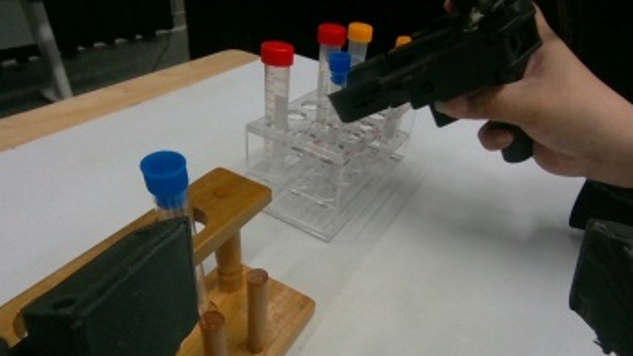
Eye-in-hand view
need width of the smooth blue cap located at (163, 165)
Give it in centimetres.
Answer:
approximately 1.5 centimetres
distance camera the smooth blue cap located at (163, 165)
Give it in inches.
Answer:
approximately 5.9 inches
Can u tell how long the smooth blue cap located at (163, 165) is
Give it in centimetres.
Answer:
approximately 2.2 centimetres
